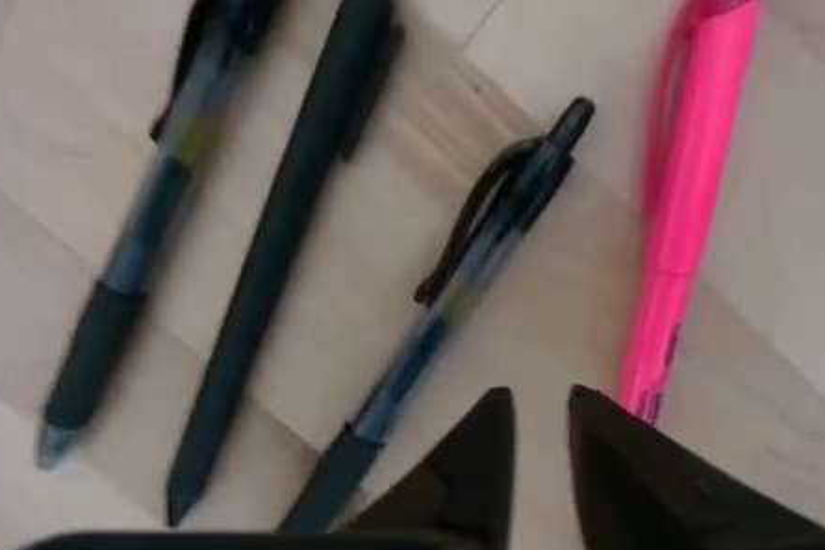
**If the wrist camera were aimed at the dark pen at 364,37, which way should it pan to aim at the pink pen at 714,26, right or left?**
right

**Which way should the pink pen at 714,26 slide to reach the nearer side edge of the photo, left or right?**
right

